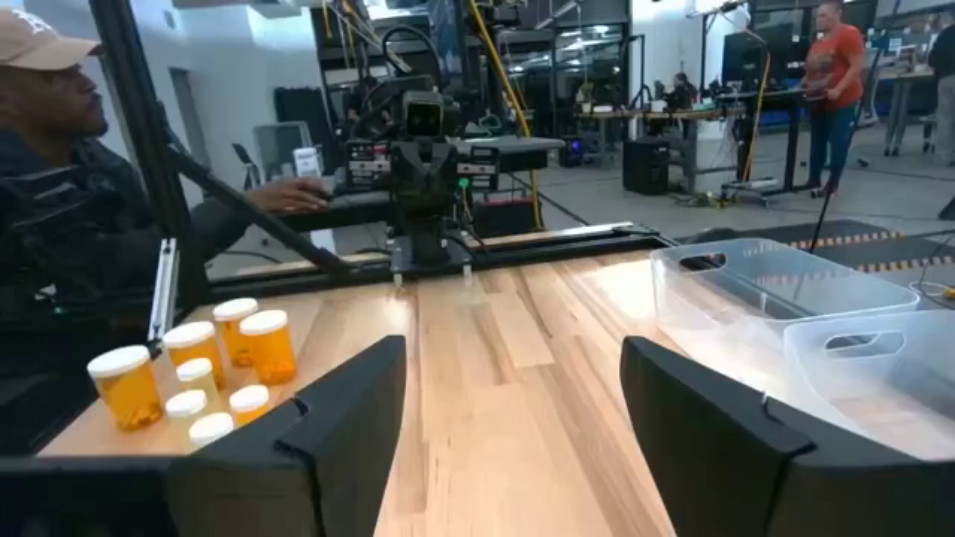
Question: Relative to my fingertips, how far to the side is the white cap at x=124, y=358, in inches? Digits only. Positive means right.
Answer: -12.6

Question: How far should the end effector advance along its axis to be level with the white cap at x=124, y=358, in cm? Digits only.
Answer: 26.8

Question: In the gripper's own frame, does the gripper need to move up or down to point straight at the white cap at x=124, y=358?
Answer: down

